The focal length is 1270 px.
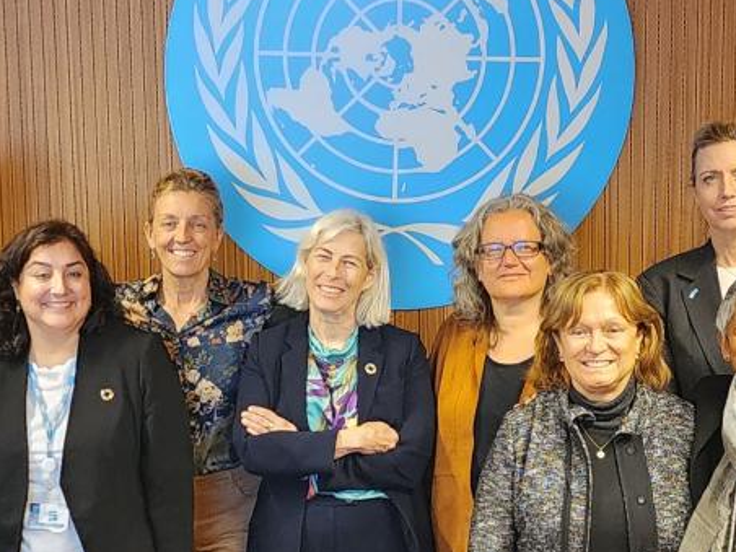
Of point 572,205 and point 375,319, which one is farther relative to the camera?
point 572,205

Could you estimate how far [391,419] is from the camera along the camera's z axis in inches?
121

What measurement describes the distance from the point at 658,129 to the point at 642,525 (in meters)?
1.68

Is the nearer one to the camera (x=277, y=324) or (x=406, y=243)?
(x=277, y=324)

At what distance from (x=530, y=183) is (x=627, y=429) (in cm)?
145

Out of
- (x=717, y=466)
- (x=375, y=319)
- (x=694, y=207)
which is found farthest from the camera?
(x=694, y=207)

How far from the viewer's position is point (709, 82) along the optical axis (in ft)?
13.0

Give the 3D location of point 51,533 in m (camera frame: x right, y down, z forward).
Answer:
(-0.74, 0.61, 2.95)

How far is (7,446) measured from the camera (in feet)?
9.62

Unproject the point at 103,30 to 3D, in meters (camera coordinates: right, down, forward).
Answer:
(-0.84, -0.77, 4.11)

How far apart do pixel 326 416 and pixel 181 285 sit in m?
0.54

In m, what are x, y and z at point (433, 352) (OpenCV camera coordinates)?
(0.17, 0.20, 3.32)

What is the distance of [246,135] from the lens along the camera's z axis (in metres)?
4.04

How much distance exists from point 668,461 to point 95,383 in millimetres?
1324

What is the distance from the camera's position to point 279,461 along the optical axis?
9.74ft

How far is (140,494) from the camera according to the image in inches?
118

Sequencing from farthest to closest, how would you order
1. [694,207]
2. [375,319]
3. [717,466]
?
[694,207], [375,319], [717,466]

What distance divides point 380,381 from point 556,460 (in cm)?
57

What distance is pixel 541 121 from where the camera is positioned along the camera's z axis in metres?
3.97

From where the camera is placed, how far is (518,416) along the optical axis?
2.80 meters

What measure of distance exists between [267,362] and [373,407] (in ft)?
0.96

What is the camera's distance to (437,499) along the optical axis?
3158 mm

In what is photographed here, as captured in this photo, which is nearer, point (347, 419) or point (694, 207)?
point (347, 419)
